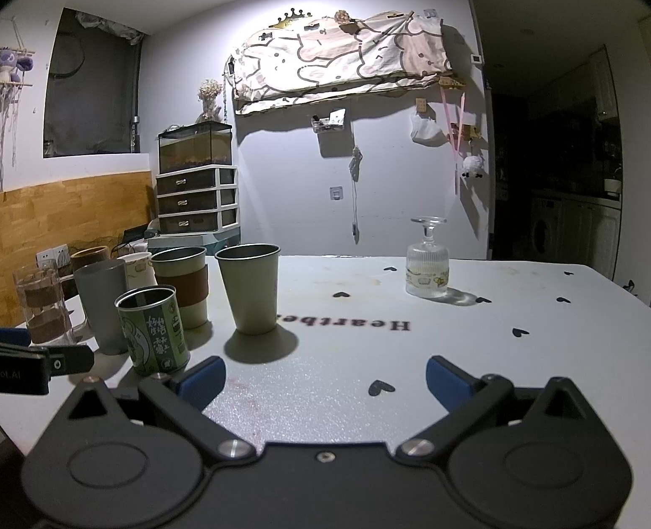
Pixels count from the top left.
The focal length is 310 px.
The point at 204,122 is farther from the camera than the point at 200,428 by 42 in.
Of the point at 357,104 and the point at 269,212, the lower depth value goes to the point at 357,104.
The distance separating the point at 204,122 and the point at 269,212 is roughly 20 in.
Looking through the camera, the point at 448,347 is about 13 in away.
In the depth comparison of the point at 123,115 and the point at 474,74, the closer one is the point at 474,74.
